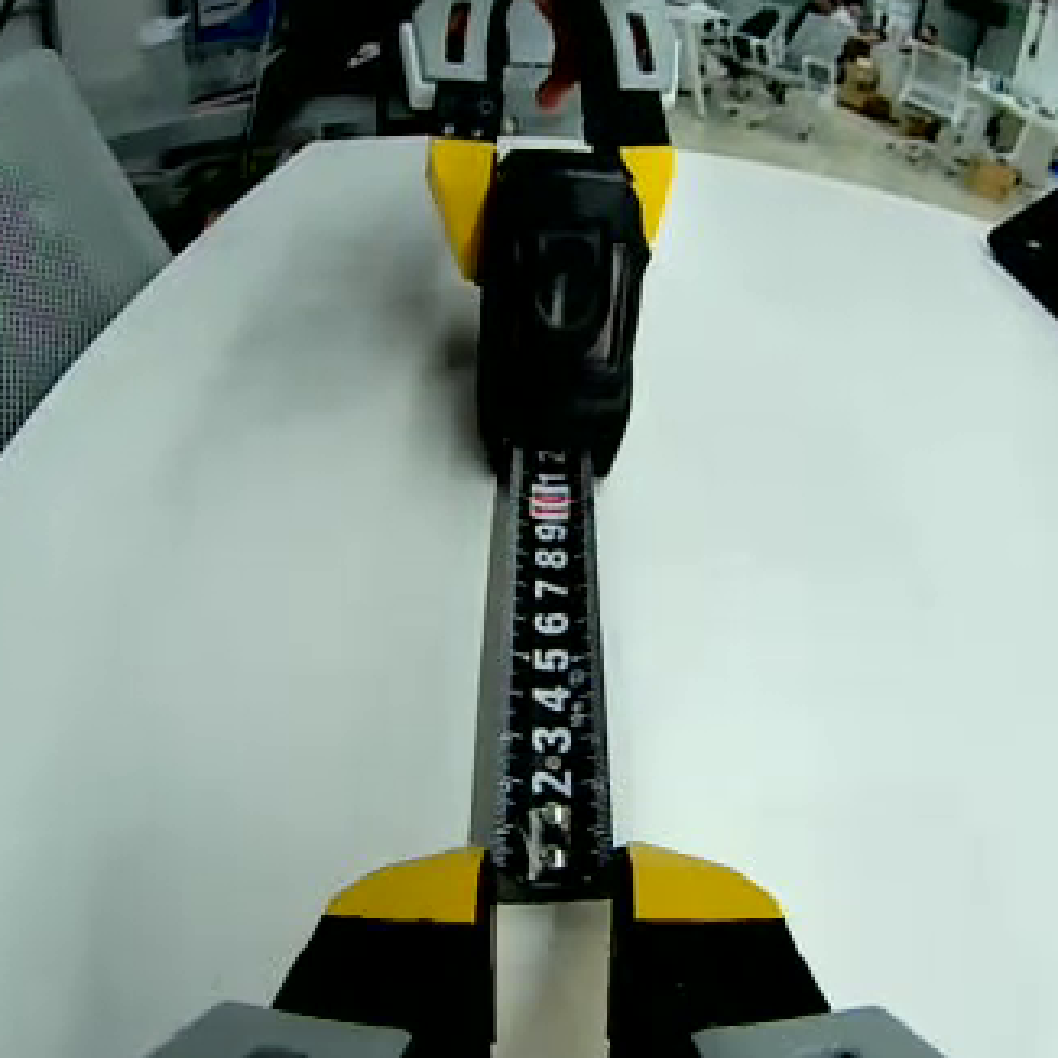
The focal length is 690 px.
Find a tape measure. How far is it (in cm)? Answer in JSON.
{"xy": [553, 803], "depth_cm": 12.7}
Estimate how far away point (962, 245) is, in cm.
44.1
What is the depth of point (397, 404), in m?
0.235
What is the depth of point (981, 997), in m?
0.107
